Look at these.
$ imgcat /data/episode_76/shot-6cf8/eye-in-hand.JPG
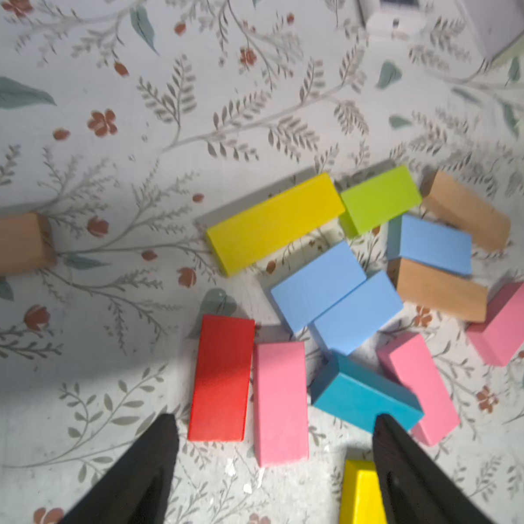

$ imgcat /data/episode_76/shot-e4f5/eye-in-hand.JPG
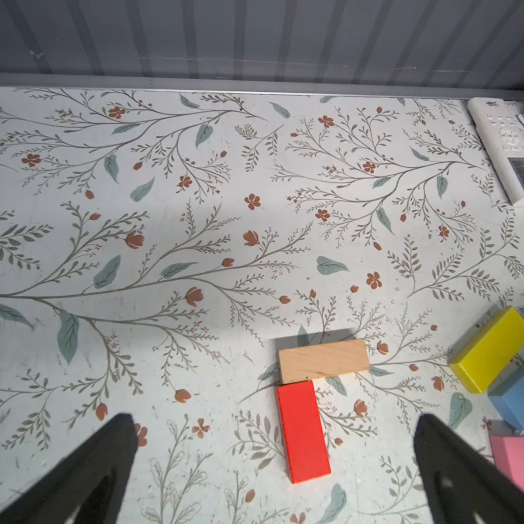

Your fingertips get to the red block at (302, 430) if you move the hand 2.2 centimeters to the right, 11.4 centimeters down and 7.8 centimeters forward.
